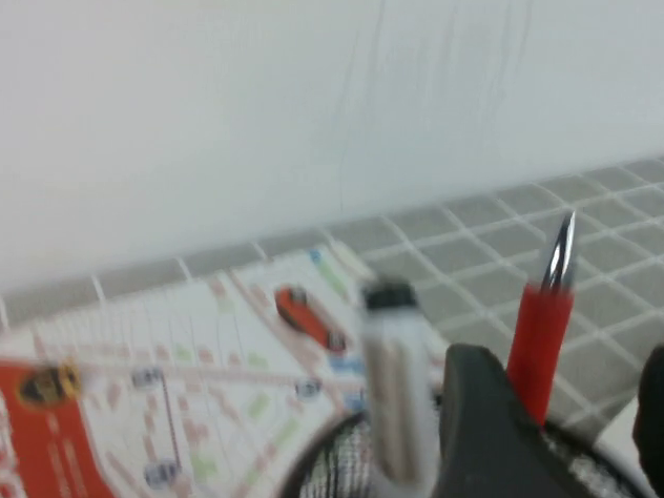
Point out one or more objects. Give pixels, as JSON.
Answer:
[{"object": "white-barrelled pen", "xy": [395, 391]}, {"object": "red pen", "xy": [543, 333]}]

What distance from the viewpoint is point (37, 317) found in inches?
14.42

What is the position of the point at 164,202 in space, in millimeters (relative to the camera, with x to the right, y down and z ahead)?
(-98, -27, 373)

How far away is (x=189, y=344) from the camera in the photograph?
0.351 meters

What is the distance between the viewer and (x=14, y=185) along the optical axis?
32.9 cm

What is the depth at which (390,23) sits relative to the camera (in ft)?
1.239

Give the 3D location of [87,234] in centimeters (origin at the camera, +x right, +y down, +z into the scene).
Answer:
(-13.9, -0.8, 36.3)

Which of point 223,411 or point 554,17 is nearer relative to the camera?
point 223,411

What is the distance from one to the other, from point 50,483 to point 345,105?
0.852 ft

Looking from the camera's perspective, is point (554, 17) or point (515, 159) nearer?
point (554, 17)

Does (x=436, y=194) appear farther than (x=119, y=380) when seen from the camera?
Yes

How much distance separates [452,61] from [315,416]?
0.802 ft

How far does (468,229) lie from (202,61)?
23.9 centimetres

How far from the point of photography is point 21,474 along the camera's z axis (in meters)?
0.272

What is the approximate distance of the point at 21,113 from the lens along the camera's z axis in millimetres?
310

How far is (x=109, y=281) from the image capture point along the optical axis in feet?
1.274

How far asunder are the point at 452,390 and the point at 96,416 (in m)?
0.248

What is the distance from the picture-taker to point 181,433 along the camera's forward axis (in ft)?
0.959
